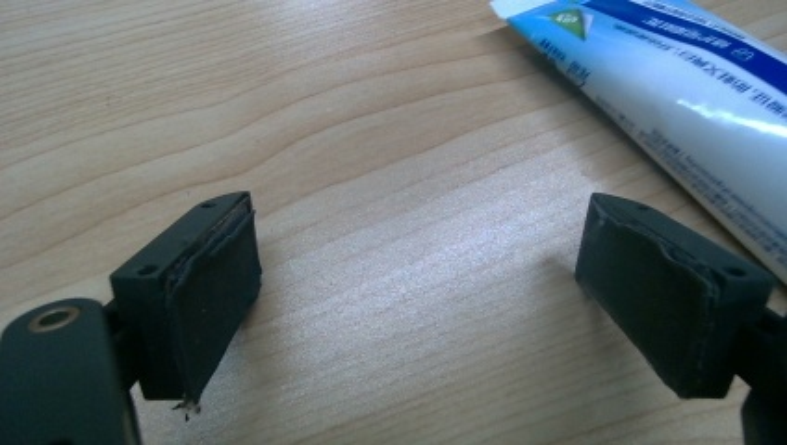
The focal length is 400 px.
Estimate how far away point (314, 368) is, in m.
0.093
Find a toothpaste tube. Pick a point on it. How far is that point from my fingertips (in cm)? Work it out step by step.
Where the fingertips would meet: pixel (429, 229), depth ≈ 11.2 cm
Toothpaste tube: pixel (678, 75), depth ≈ 10.2 cm
Forward = object depth − fingertip depth = 10.2 − 11.2 = -1.0 cm
Right of the fingertips ≈ 6.3 cm
Down from the fingertips ≈ -4.0 cm
Straight-line distance = √(forward² + right² + down²) = √((-1.0)² + 6.3² + (-4.0)²) = 7.5 cm
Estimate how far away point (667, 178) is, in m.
0.116
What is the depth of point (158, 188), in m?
0.112
